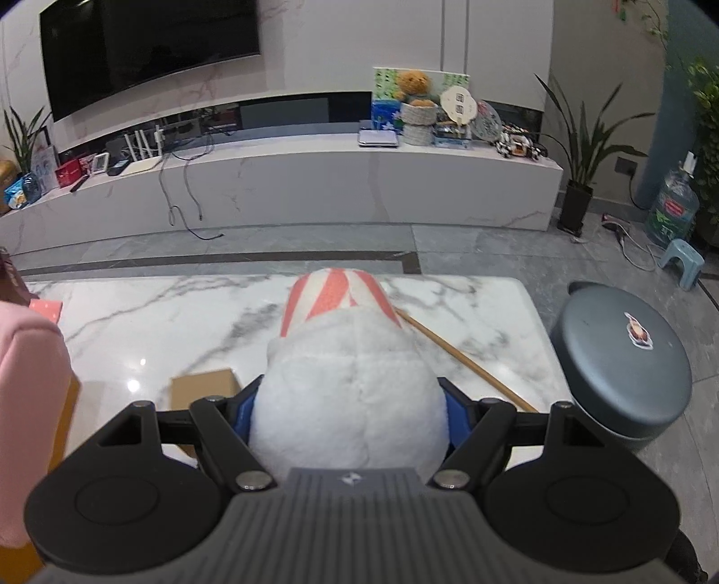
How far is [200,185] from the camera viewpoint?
118.7cm

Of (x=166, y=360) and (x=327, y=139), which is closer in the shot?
(x=166, y=360)

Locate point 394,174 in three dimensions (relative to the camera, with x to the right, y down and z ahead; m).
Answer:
(0.148, -0.467, 1.167)

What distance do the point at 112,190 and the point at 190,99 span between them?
1.759ft

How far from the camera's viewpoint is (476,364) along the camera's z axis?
311 millimetres

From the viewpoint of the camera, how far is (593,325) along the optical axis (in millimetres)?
350

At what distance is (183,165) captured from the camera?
1.126 meters

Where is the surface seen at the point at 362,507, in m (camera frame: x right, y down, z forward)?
(0.002, 0.034, 0.049)

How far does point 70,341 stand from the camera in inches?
13.33

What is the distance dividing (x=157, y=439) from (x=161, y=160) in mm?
1525

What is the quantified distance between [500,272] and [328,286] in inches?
42.56

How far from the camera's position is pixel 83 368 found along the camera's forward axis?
0.308m

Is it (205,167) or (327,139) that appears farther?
(327,139)

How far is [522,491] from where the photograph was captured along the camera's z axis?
5.1cm

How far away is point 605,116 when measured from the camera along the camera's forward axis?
3.395ft

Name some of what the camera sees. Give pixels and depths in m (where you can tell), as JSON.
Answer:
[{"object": "wooden stick", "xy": [460, 358], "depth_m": 0.319}, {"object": "small cardboard box", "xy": [205, 389]}, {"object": "grey round bin", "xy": [620, 364], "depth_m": 0.300}]

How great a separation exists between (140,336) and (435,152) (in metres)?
1.104

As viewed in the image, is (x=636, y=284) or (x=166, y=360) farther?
(x=636, y=284)
